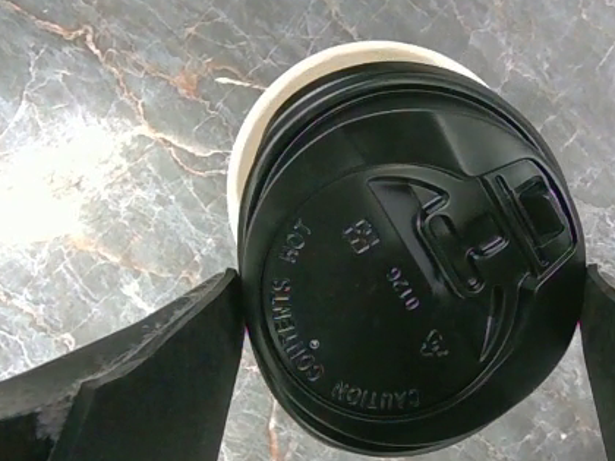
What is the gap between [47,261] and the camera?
0.922 ft

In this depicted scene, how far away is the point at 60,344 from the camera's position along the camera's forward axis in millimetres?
280

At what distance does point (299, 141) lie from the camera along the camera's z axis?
0.451 ft

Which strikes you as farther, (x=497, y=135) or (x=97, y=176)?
(x=97, y=176)

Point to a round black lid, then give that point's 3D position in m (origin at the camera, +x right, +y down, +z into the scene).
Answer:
(401,278), at (0.021, 0.011, 0.137)

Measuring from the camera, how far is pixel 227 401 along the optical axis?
0.140 metres

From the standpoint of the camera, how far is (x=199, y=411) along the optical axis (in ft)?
0.404

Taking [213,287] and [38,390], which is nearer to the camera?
[38,390]

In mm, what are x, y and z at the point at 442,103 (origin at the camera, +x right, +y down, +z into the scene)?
(30, -28, 135)

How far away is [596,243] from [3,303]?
10.44 inches

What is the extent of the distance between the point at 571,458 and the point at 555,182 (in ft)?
0.686

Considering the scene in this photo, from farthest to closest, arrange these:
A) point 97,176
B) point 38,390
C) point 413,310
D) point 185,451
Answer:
point 97,176
point 413,310
point 185,451
point 38,390

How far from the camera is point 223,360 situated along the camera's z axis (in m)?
0.136

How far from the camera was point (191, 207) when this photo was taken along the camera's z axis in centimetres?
28.6

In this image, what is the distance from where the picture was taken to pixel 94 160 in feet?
0.933

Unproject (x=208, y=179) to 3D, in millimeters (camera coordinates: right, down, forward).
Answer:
(-41, -22, 287)

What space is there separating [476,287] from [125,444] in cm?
7.7

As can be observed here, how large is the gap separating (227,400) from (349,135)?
62 mm
